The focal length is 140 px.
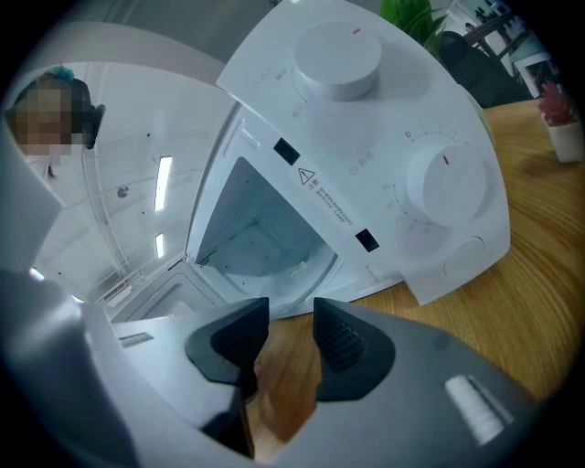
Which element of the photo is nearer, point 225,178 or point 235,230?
point 225,178

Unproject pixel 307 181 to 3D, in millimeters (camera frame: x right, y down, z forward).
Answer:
(13, -42, 107)

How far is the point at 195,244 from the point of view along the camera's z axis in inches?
8.95

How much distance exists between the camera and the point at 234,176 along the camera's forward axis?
0.460 ft

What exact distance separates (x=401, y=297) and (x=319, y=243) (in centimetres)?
21.7

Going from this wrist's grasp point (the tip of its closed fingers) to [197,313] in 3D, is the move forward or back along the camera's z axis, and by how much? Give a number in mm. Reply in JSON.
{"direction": "back", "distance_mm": 45}

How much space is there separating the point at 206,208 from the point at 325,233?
0.517 feet

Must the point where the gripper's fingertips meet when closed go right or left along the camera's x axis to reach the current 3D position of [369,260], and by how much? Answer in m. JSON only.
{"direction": "right", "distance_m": 0.081}

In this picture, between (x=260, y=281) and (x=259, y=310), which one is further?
(x=260, y=281)

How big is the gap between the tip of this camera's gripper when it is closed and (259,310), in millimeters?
27

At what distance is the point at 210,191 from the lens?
151 mm

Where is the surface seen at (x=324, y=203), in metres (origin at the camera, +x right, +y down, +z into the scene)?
(0.027, -0.024, 0.111)

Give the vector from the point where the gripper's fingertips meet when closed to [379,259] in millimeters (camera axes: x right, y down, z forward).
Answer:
(89, -28, 9)

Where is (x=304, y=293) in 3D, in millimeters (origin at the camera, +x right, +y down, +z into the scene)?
(20, 92, 196)

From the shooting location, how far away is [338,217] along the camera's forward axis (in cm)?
11.2

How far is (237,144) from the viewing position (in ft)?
0.37

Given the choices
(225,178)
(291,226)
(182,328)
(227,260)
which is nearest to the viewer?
(182,328)

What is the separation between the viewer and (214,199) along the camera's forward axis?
156 millimetres

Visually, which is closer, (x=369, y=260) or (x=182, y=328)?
(x=182, y=328)

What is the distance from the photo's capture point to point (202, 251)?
26.0 centimetres

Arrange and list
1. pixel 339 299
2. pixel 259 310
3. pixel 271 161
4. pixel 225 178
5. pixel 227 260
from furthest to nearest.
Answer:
pixel 227 260
pixel 339 299
pixel 225 178
pixel 271 161
pixel 259 310

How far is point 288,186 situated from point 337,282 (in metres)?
0.12

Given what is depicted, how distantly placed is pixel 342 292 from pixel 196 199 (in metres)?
0.22

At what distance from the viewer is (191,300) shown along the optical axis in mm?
242

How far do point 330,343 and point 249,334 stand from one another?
5.2 centimetres

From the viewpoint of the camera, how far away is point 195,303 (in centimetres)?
24.3

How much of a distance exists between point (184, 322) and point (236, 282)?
0.31 m
